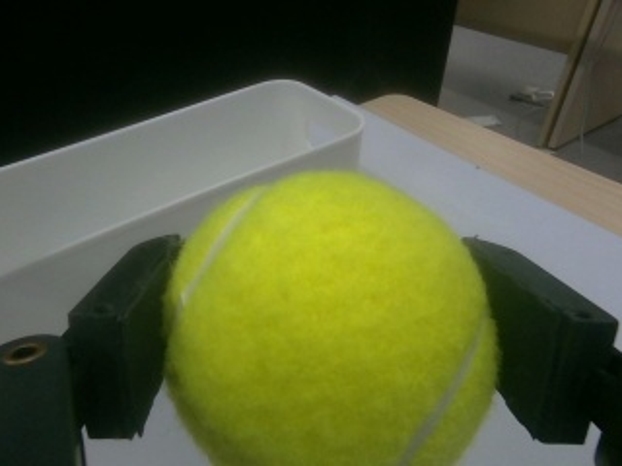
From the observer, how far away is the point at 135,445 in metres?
0.202

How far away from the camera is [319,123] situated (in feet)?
0.938

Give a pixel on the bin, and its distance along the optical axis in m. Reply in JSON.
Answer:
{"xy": [109, 183], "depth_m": 0.258}

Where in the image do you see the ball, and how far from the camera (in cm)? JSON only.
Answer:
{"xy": [333, 325], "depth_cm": 5.7}

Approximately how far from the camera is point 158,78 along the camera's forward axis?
105.9 centimetres

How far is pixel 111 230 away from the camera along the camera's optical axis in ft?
0.588

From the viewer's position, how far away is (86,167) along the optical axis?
246mm

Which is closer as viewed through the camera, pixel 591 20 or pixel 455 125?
pixel 455 125

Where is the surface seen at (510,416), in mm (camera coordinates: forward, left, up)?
(214, -97, -90)

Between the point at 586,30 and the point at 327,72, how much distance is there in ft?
2.711

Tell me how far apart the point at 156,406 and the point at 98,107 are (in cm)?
99.8

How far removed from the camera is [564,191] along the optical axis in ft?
1.276

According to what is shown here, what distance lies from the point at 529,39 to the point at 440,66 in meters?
0.443

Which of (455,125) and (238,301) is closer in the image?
(238,301)

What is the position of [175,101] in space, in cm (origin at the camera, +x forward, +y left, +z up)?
(112.7, 36.9, 35.8)

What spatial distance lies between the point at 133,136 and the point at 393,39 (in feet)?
4.251

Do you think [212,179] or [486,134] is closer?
[212,179]

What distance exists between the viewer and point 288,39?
123.0 cm

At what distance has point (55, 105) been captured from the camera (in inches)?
37.34
